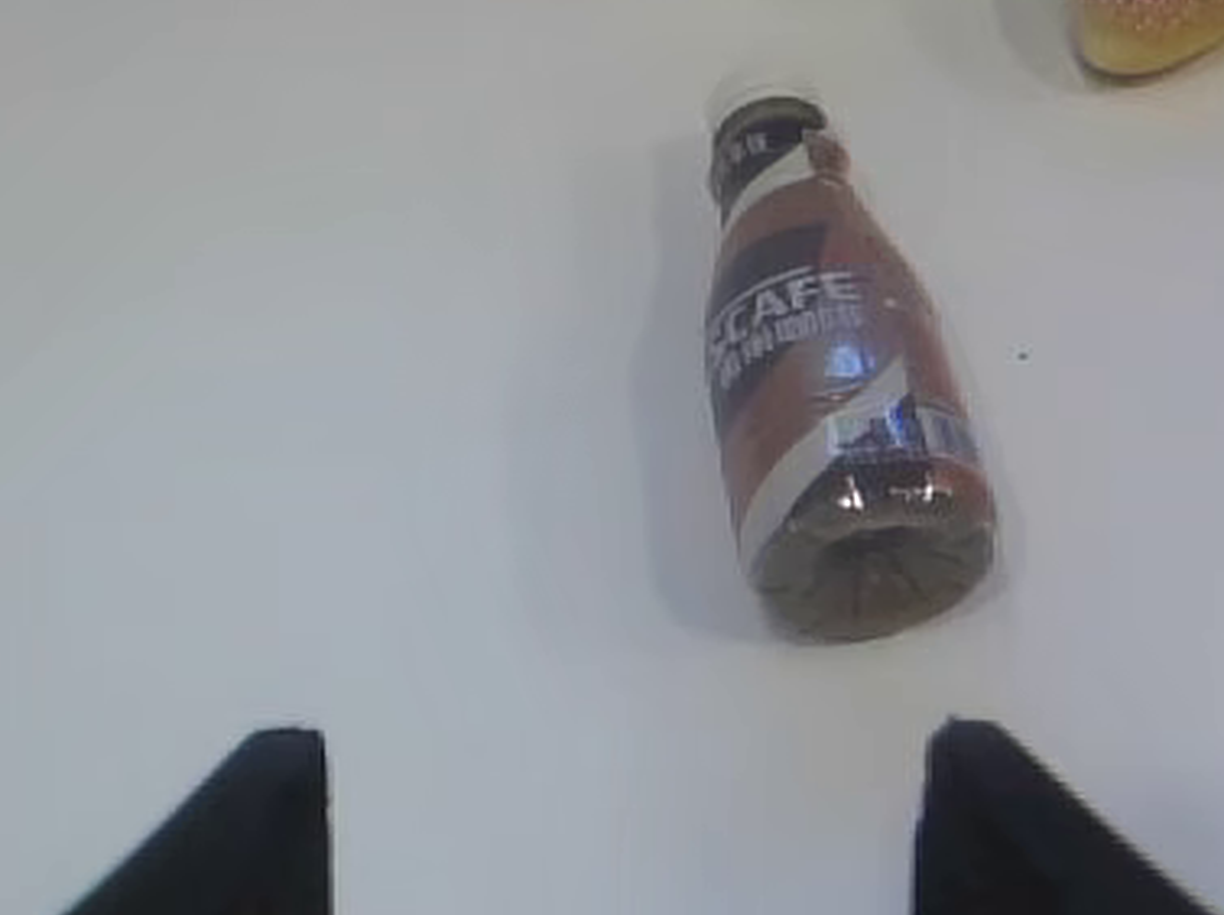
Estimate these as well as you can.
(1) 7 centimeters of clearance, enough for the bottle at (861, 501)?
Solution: yep
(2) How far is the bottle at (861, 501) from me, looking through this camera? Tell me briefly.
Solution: Its depth is about 33.6 centimeters.
